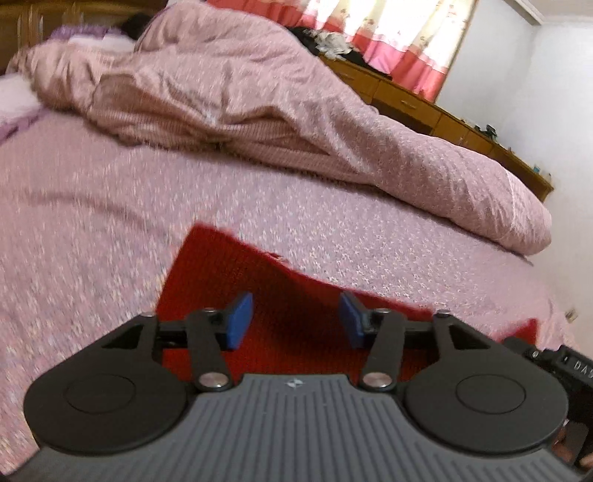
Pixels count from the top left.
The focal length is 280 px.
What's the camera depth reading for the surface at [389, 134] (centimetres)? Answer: 52.5
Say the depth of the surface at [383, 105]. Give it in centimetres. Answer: 202.1
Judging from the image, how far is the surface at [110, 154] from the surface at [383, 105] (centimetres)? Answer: 213.0
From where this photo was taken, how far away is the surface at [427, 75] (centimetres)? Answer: 206.9
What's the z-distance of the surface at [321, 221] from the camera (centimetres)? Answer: 44.7
